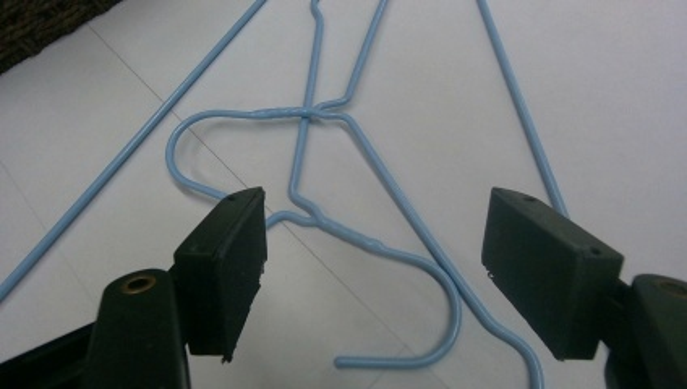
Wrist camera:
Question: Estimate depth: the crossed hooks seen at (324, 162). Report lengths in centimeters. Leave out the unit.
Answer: 19.2

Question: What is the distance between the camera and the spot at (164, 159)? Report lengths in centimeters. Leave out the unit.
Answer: 20.0

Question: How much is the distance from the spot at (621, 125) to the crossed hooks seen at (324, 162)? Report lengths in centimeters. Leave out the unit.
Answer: 16.3

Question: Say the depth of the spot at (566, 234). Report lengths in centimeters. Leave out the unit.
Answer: 7.3

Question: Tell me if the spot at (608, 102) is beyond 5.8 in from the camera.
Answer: yes

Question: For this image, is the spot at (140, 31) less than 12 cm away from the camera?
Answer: no

